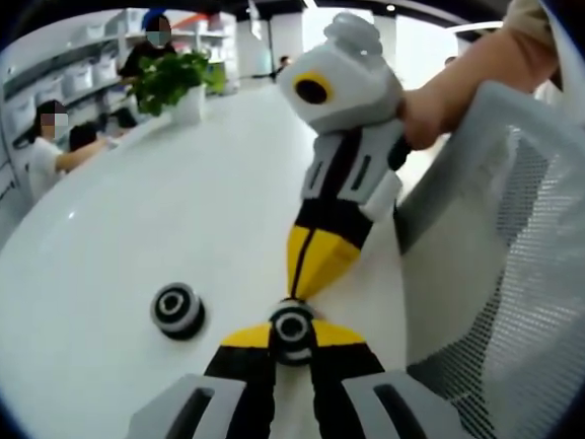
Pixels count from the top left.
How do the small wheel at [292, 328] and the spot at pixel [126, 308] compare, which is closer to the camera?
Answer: The small wheel at [292, 328].
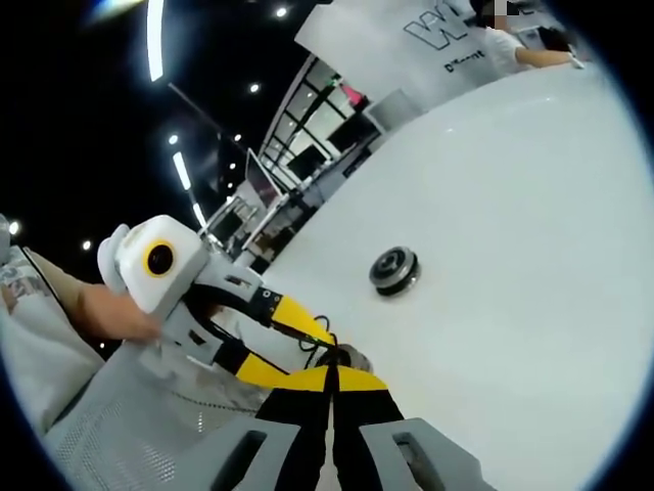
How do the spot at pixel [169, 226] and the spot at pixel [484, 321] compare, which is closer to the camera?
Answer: The spot at pixel [484, 321].
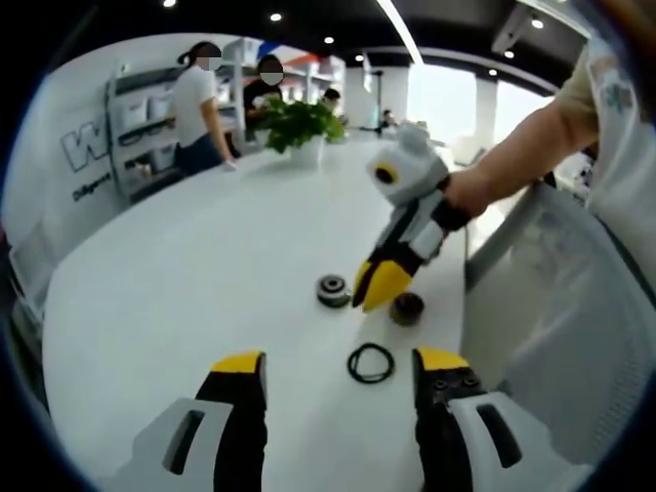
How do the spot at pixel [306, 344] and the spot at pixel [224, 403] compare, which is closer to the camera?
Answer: The spot at pixel [224, 403].
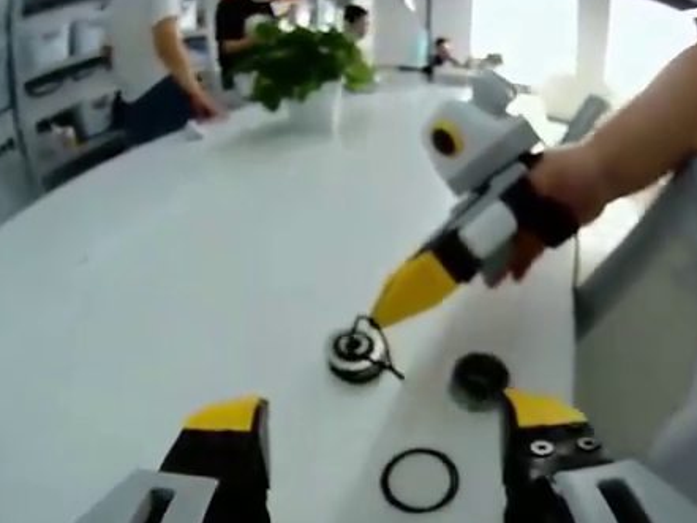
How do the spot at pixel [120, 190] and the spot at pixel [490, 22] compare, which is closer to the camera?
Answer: The spot at pixel [120, 190].
